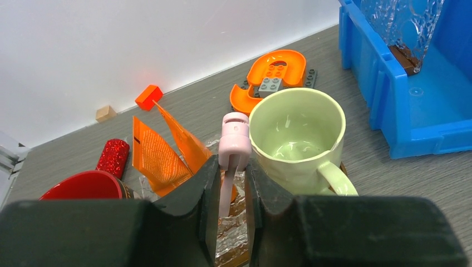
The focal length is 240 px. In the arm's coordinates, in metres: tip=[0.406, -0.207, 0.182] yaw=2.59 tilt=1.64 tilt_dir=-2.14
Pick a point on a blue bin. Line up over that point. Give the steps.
Blue bin: at (420, 103)
Where the gripper would land: (272, 249)
Error right in the image ≈ 0.222 m
Error up in the image ≈ 0.162 m
Image right, in the arm's axes = (cos(yaw), sin(yaw)) = (cos(2.59), sin(2.59)) = (-0.852, 0.524)
Image up, in the arm's axes = (-sin(yaw), cos(yaw)) = (-0.524, -0.852)
Move = error right * image right + error up * image up = 0.222 * (-0.852, 0.524) + 0.162 * (-0.524, -0.852) = (-0.274, -0.022) m
New position = tip + move = (0.406, -0.207) + (-0.274, -0.022) = (0.132, -0.229) m
Distance to move = sqrt((-0.274)^2 + (-0.022)^2) = 0.275 m
Lined up already (within 0.02 m)? 0.275 >= 0.02, so no
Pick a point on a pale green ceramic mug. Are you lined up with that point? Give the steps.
Pale green ceramic mug: at (297, 119)
Where the gripper would land: (272, 249)
Error right in the image ≈ 0.053 m
Error up in the image ≈ 0.105 m
Image right, in the arm's axes = (cos(yaw), sin(yaw)) = (cos(2.59), sin(2.59)) = (-0.852, 0.524)
Image up, in the arm's axes = (-sin(yaw), cos(yaw)) = (-0.524, -0.852)
Move = error right * image right + error up * image up = 0.053 * (-0.852, 0.524) + 0.105 * (-0.524, -0.852) = (-0.100, -0.062) m
New position = tip + move = (0.406, -0.207) + (-0.100, -0.062) = (0.306, -0.269) m
Distance to move = sqrt((-0.100)^2 + (-0.062)^2) = 0.118 m
Lined up (within 0.02 m)? 0.118 >= 0.02, so no
